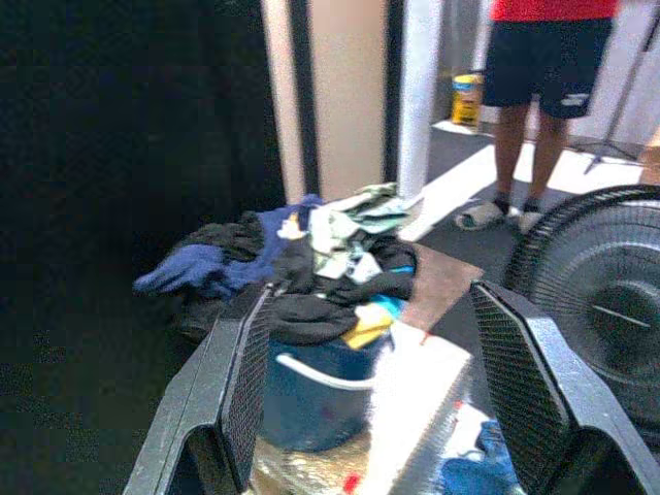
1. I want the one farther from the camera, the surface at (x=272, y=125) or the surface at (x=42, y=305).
My answer is the surface at (x=272, y=125).
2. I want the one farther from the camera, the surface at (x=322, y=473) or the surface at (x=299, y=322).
My answer is the surface at (x=322, y=473).
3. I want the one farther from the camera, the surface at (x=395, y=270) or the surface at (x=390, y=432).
My answer is the surface at (x=390, y=432).
